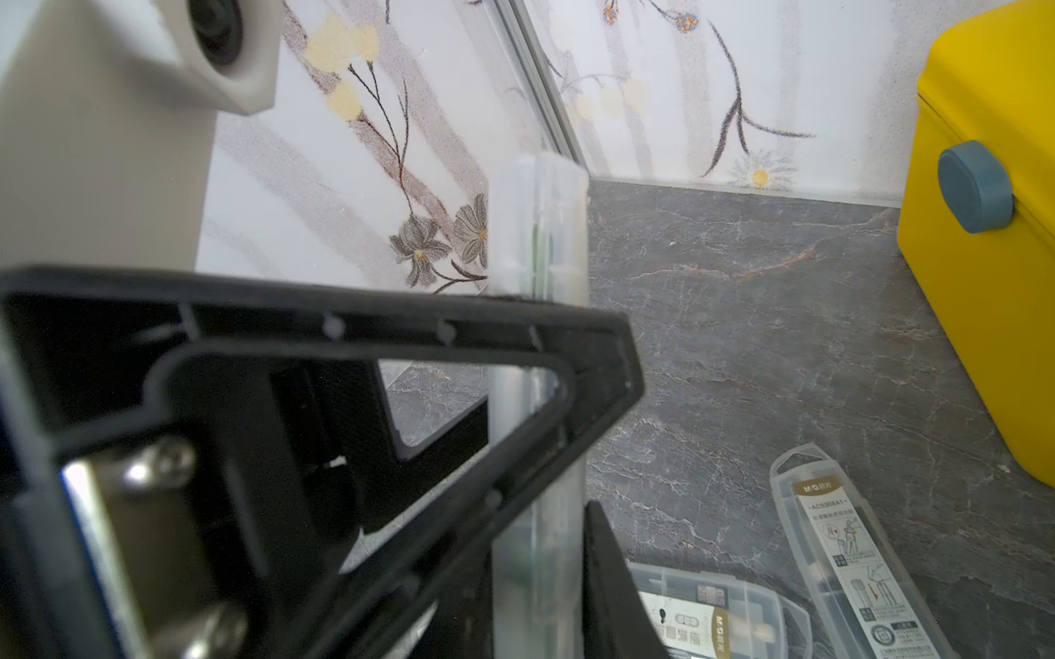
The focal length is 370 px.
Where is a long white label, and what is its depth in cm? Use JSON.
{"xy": [888, 619], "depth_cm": 18.0}
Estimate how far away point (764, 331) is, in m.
0.330
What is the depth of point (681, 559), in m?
0.254
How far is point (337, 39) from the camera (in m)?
0.440
